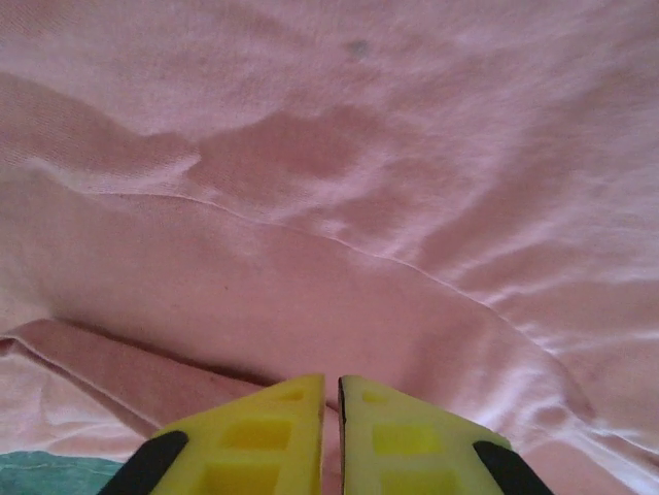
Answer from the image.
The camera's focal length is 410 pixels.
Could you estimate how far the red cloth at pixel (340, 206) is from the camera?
11.7 centimeters.
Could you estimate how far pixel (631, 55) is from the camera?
8.4 centimeters.
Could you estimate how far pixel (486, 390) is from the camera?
15.5 centimeters.
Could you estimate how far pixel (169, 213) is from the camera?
12.3 centimeters.
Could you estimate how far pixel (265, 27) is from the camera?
8.8 centimeters.
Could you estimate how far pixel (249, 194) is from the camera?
11.6 centimeters.
